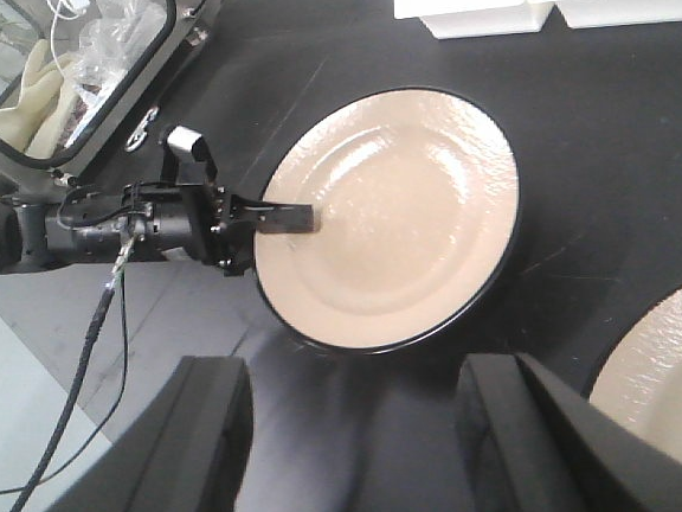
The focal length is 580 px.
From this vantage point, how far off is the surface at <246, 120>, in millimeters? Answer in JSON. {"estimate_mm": 816}
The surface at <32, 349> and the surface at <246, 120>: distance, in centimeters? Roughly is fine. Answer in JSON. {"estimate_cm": 41}
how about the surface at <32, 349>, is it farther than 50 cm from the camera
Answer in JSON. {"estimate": true}
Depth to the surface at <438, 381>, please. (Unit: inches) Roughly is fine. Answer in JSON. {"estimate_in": 17}
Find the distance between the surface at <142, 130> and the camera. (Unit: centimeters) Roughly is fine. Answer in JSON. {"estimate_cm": 99}
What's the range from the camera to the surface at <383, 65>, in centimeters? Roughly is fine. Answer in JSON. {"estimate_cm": 70}
